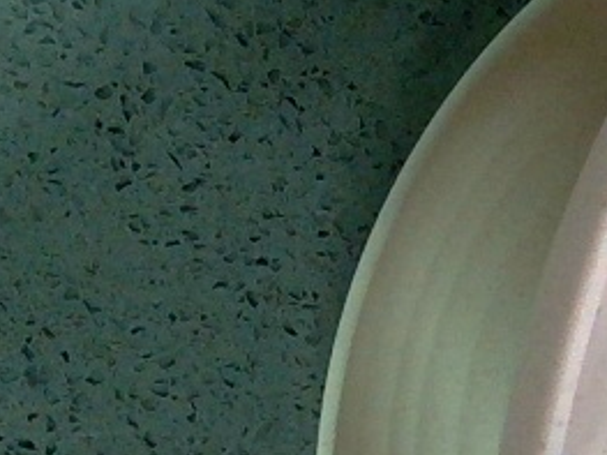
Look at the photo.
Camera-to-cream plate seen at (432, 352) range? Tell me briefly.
155 millimeters or so.
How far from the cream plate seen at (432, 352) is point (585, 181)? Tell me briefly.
That's roughly 78 millimeters.
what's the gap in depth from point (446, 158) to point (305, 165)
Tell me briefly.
Something like 31 millimeters.
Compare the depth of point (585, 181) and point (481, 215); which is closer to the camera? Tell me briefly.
It's point (585, 181).
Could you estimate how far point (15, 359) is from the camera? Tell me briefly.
It's 170 millimeters away.
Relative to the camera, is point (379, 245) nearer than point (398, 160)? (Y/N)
Y
